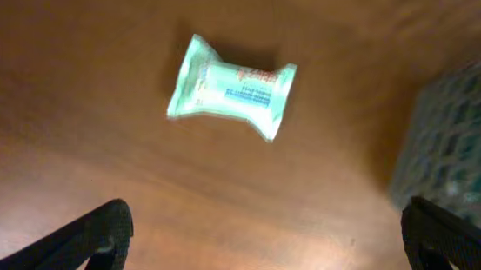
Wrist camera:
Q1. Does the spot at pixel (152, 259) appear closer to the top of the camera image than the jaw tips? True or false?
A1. False

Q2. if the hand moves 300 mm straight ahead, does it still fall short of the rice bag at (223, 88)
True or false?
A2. False

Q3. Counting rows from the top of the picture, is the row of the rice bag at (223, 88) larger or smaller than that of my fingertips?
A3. Smaller

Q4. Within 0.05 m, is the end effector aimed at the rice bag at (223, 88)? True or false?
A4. False

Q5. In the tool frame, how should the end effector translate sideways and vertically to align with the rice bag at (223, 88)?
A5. 55 mm to the left / 38 mm down

